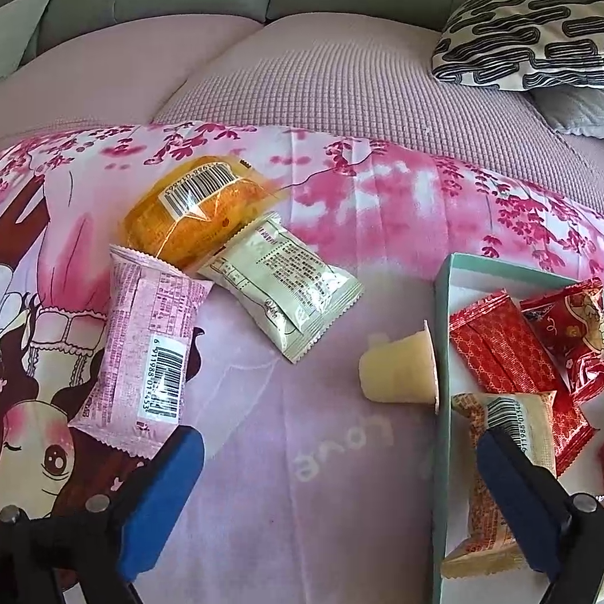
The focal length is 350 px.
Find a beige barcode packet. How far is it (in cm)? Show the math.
Pixel: (293, 293)
Endpoints: (249, 313), (311, 249)
Size in pixels = √((311 - 249)² + (313 - 249)²) = 89 px
Physical size ≈ 5.1 cm
Distance = focal length · physical size / size in pixels = 350 · 5.1 / 89 = 20.1 cm
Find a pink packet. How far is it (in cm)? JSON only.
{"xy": [134, 407], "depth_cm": 13.4}
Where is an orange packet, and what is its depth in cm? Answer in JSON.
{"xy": [201, 203], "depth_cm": 17.9}
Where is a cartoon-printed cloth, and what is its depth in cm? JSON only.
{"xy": [293, 568], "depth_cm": 14.0}
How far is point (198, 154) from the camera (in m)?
0.247
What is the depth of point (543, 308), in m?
0.201
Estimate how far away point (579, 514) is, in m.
0.060
